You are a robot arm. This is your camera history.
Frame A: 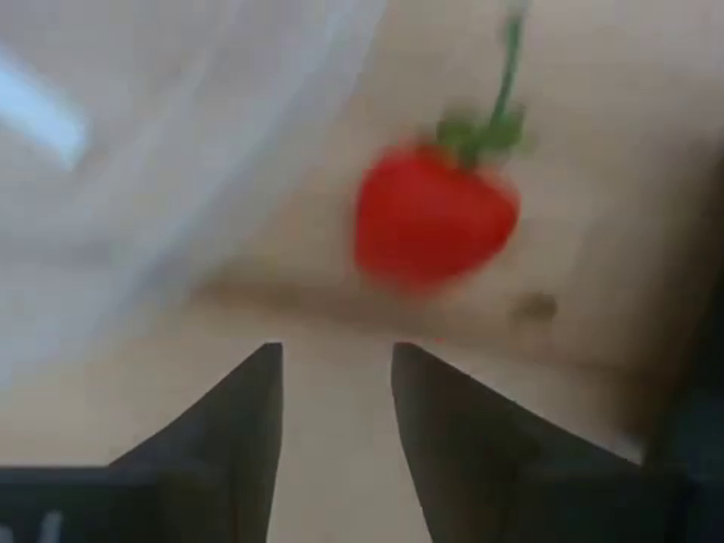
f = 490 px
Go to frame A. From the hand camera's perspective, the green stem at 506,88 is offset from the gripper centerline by 56 mm up.
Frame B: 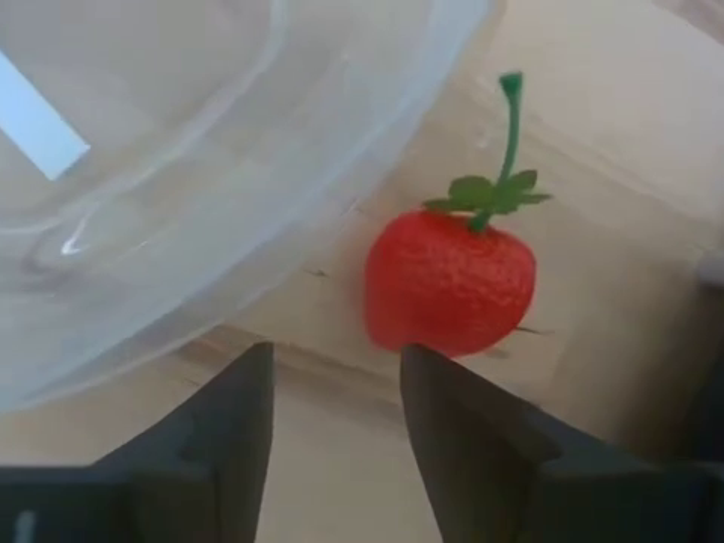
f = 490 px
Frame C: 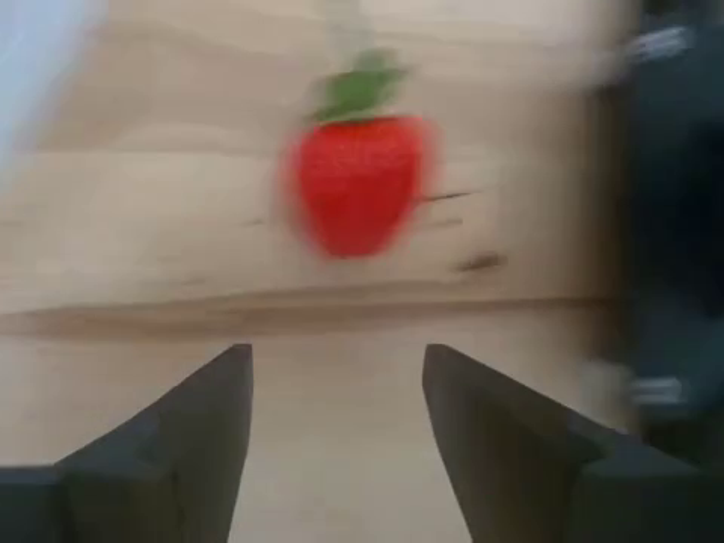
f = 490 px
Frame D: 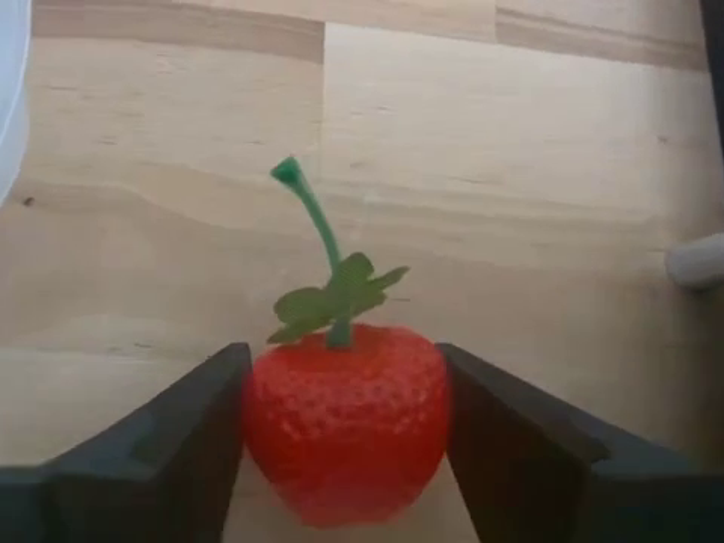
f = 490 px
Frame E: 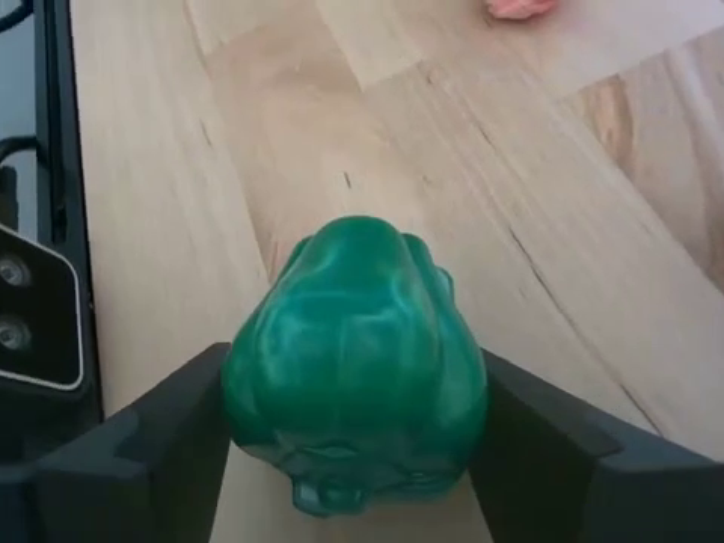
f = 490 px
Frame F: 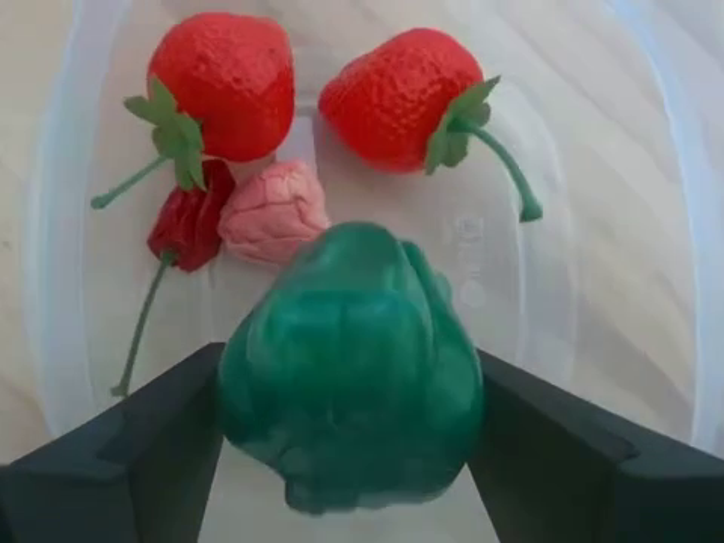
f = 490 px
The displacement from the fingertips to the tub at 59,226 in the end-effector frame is 79 mm left, 19 mm up and 40 mm forward.
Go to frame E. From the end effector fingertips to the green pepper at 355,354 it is 39 mm.
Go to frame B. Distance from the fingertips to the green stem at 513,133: 82 mm.
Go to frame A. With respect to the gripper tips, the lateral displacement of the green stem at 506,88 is 49 mm right.
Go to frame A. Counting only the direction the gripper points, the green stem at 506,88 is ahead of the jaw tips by 53 mm.
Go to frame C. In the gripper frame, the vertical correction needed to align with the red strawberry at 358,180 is 35 mm up.
